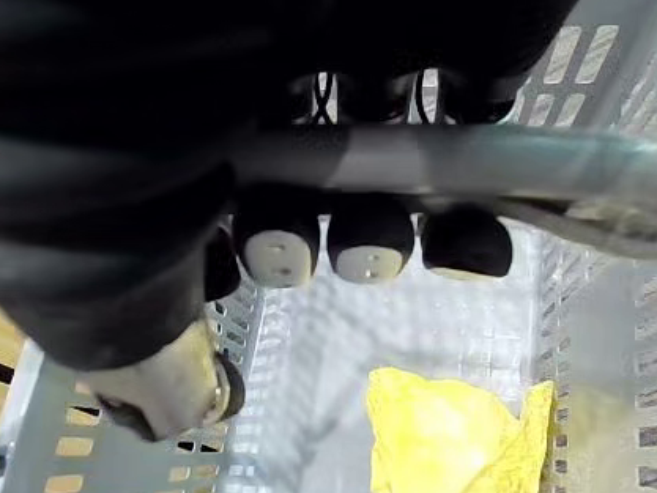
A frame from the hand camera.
Q: distance between the surface at (493, 271) and the surface at (629, 471)? In millimetres, please.

129

From the surface at (432, 476), how far is the surface at (556, 391)? In millimetres, please.

81

What depth would a depth sensor at the camera report for the surface at (571, 177)? In millimetres, please.

78

Which lies at the greater depth: the surface at (556, 444) or the surface at (493, 271)?

surface at (556, 444)

From this vantage point, how far off is the surface at (629, 471)? In millimetres, please.

173

how much deeper in the frame is the surface at (432, 476) than the surface at (596, 418)
In millimetres, please.

56

Along the viewing direction, how far away is the surface at (556, 391)? In millimetres, please.

260

